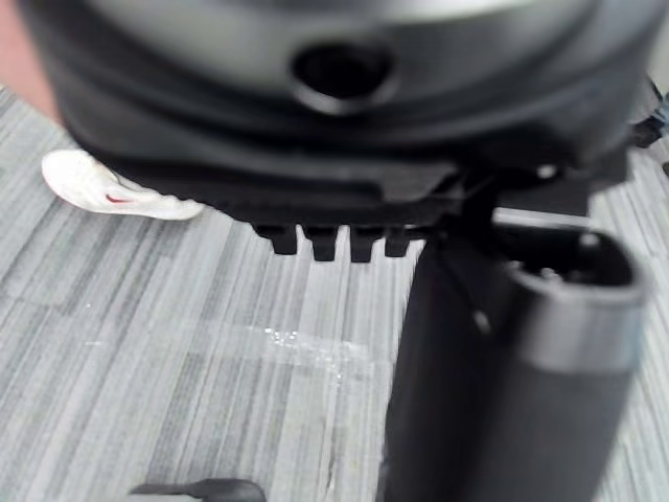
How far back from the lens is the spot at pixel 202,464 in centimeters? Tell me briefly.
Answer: Depth: 49.4 cm.
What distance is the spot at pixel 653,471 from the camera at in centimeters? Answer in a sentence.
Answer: Its depth is about 69.9 cm.
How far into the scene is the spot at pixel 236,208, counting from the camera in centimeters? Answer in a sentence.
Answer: It's roughly 7.0 cm from the lens.
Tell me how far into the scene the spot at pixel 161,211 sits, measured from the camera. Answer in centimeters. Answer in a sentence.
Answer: It's about 60.5 cm away.
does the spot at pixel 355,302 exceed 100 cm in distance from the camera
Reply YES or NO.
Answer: NO.
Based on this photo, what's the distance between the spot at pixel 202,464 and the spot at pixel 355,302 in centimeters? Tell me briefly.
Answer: Roughly 37.6 cm in a straight line.
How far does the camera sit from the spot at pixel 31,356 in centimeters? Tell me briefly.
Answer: 49.2 cm or so.
